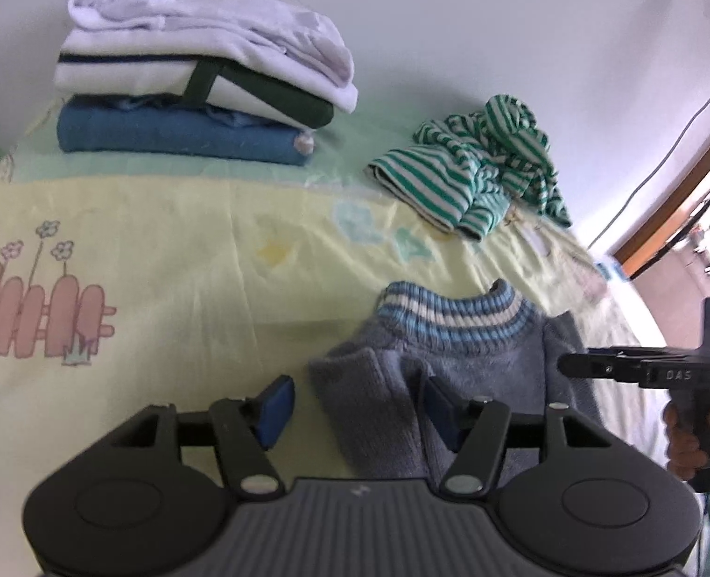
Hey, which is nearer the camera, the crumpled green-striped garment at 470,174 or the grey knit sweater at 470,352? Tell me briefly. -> That would be the grey knit sweater.
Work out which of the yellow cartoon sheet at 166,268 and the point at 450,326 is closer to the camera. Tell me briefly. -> Closer: the yellow cartoon sheet at 166,268
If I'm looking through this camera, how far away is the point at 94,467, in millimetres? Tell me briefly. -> Depth: 51 millimetres.
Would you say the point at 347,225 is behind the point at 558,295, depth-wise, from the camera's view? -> No
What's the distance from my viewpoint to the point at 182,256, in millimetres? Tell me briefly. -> The point at 182,256 sits about 187 millimetres away.
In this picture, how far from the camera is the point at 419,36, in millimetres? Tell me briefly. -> It's roughly 380 millimetres from the lens.
